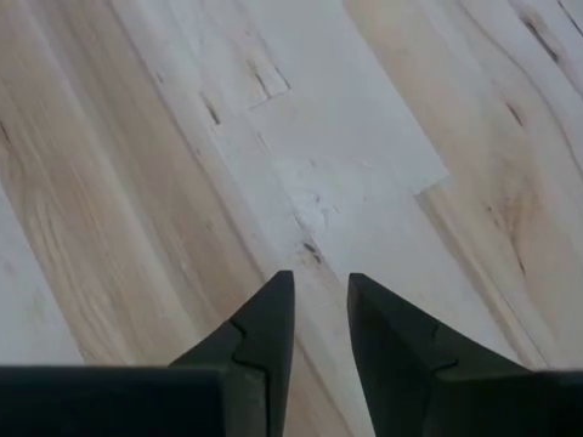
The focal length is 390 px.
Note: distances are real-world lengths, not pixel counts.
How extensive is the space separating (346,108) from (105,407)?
0.168 metres

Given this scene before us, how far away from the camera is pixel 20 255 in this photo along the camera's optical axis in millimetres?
161

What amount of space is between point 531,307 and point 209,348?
0.533 feet

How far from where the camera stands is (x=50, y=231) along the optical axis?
6.43 inches

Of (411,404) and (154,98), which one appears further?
(154,98)

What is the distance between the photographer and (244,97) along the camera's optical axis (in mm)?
181

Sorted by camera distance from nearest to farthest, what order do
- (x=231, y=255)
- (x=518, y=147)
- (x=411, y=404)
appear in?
1. (x=411, y=404)
2. (x=231, y=255)
3. (x=518, y=147)

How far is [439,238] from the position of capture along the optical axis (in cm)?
17.7

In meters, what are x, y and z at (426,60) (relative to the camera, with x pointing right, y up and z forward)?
(0.065, 0.076, 0.192)

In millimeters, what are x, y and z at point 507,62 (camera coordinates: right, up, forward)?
(105, 76, 195)

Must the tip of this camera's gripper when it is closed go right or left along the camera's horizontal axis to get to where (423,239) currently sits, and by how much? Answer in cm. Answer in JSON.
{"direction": "right", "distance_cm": 4.9}

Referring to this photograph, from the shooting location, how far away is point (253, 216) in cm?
17.1

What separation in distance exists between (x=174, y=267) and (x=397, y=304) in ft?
0.351

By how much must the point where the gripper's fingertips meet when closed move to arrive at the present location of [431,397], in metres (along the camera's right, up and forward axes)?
(0.012, -0.008, -0.050)

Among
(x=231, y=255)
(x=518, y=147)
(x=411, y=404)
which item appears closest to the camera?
(x=411, y=404)

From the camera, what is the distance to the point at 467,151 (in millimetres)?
185

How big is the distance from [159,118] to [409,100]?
0.379 feet

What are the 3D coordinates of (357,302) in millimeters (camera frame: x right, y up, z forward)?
(16, -20, 94)

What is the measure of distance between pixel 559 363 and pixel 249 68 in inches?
7.43

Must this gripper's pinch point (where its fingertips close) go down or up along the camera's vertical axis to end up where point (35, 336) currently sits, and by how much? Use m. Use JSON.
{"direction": "down", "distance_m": 0.028}

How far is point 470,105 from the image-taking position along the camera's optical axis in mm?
190

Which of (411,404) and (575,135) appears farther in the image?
(575,135)

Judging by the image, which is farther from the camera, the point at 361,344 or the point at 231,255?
the point at 231,255

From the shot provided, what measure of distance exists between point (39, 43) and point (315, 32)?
0.416 feet

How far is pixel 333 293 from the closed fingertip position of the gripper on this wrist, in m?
0.061

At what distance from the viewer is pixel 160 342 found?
0.522 ft

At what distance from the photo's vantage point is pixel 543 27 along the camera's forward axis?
201 millimetres
